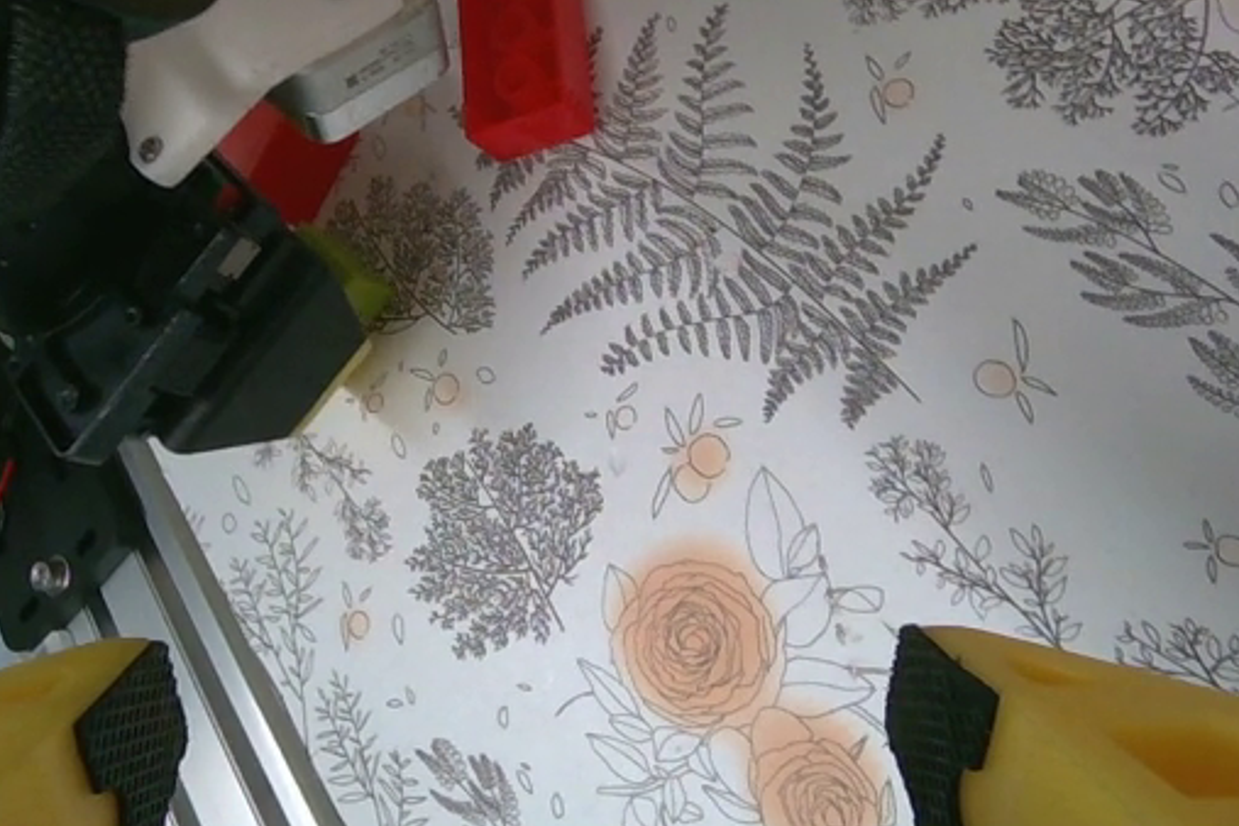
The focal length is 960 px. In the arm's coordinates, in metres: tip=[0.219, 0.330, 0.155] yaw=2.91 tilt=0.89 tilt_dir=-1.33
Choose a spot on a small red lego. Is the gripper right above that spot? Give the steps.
Small red lego: at (529, 101)
Going straight down, the gripper lands at: (840, 648)
Offset right in the picture ≈ -0.060 m
Offset up in the picture ≈ 0.140 m
Picture right, in the arm's axes = (cos(yaw), sin(yaw)) = (cos(2.91), sin(2.91)) = (-0.973, 0.230)
Picture up, in the arm's axes = (-sin(yaw), cos(yaw)) = (-0.230, -0.973)
Move = offset right × picture right + offset up × picture up = -0.060 × (-0.973, 0.230) + 0.140 × (-0.230, -0.973) = (0.026, -0.150) m
New position = tip + move = (0.219, 0.330) + (0.026, -0.150) = (0.245, 0.180) m
Distance to move = √(0.026² + (-0.150)²) = 0.152 m
Lined up (within 0.02 m)? 0.152 ≥ 0.02, so no
